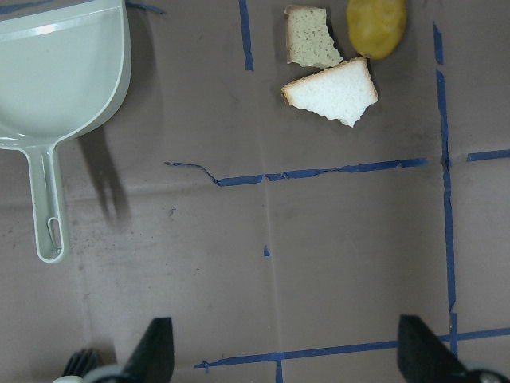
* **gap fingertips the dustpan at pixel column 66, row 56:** 442mm.
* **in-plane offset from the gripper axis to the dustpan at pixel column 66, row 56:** Left by 246mm, up by 190mm.
